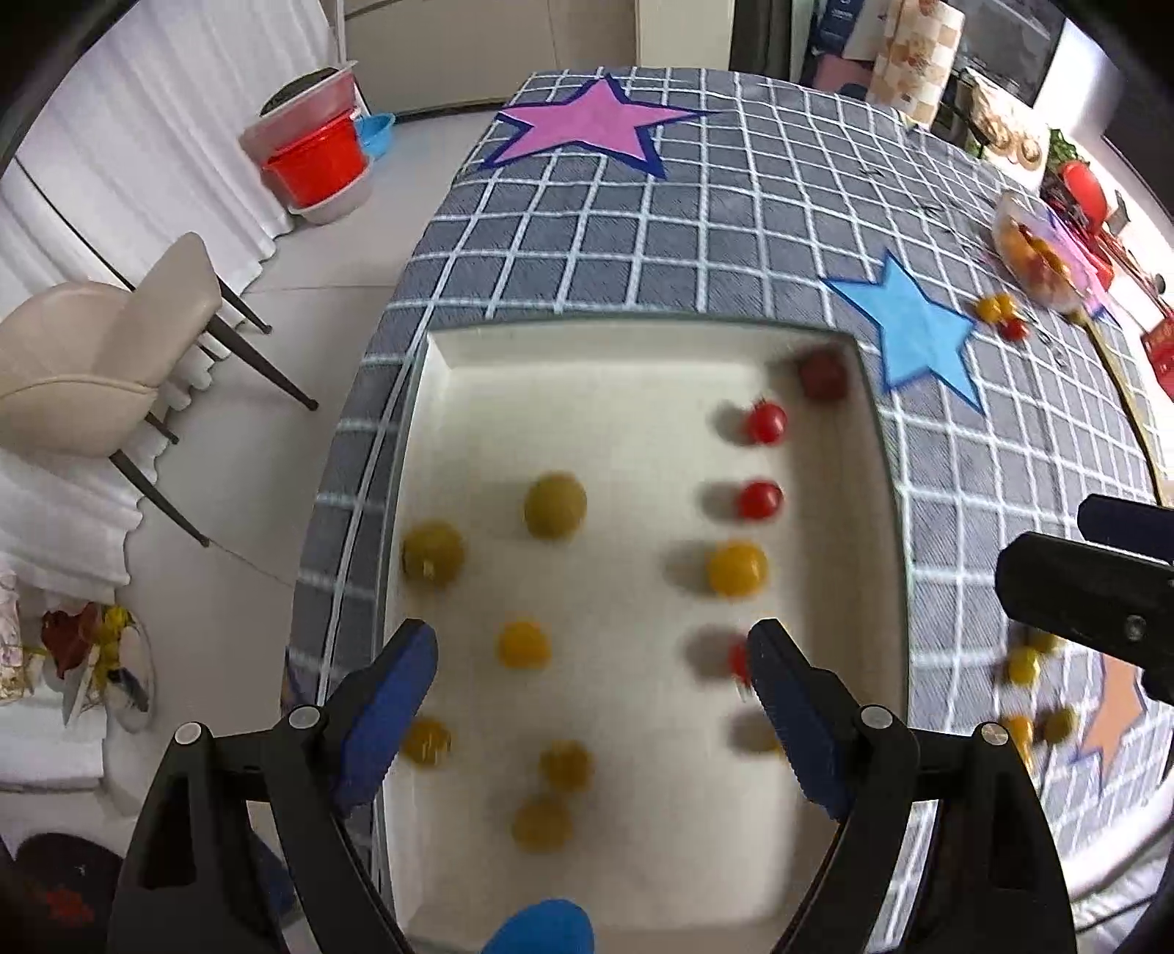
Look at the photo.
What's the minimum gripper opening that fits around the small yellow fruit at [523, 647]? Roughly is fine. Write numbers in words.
Two centimetres.

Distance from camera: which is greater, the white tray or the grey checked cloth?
The grey checked cloth.

